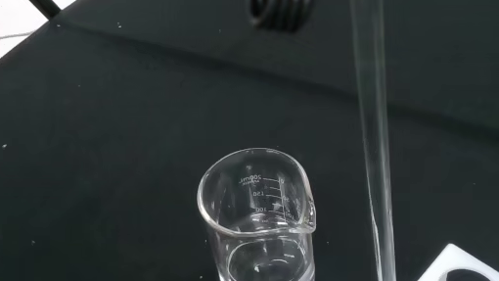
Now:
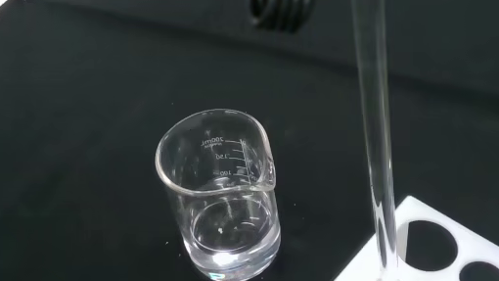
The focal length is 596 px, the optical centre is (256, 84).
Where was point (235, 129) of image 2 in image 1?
[274, 167]
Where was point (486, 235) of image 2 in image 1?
out of view
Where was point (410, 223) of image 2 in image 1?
[451, 271]
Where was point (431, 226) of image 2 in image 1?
[473, 275]
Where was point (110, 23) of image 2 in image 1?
[142, 51]
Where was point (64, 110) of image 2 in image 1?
[98, 138]
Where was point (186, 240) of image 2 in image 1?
[222, 275]
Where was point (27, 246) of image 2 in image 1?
[63, 275]
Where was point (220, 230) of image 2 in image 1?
[257, 269]
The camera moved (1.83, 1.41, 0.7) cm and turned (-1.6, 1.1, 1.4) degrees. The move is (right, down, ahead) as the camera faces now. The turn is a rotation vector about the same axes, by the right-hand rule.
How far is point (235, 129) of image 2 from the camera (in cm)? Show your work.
Match in image 1: (274, 167)
Lens distortion: small
Corrected for the turn = (274, 167) rotated by (1.6, -1.1, -1.4) degrees = (264, 150)
Parallax in x = 264 - 235 = 29 px
Pixels from centre = 264 - 256 = 8 px
Depth = (focal length · move right - pixels from centre · move ahead) / parallax = (596 · 1.83 - 8 · 0.7) / 29 = (1090.68 - 5.6) / 29 = 1085.08 / 29 = 37.4 cm
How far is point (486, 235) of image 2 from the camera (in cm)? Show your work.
Match in image 1: out of view, so can't triangulate
Depth ≈ 39.9 cm
